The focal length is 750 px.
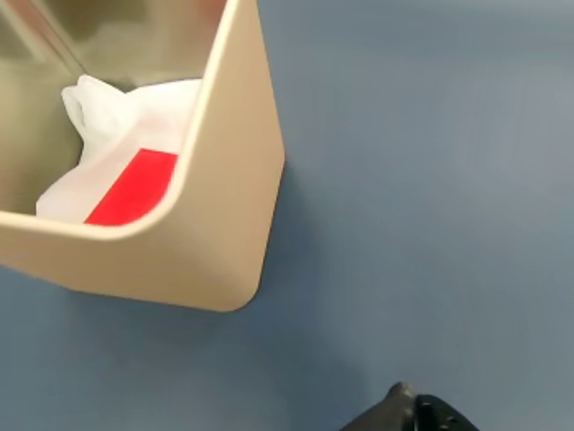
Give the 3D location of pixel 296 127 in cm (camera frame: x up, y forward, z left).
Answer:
(2.5, 21.4, -0.3)

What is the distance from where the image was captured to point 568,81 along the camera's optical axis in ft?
0.710

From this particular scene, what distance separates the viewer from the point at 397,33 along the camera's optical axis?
22.6cm

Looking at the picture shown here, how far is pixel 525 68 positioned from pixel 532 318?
80mm

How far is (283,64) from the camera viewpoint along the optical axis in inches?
8.78

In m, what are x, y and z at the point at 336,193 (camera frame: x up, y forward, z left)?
(0.006, 0.204, -0.013)

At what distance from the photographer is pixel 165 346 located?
18.8 centimetres

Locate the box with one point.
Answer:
[138,260]

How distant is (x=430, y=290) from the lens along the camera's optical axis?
0.191m

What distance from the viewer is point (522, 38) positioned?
22.3 cm

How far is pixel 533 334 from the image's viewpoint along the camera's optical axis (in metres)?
0.184

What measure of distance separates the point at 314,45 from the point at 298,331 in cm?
8.9

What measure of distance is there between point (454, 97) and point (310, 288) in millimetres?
72

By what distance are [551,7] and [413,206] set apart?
0.089 metres

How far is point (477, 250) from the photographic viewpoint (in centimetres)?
19.5
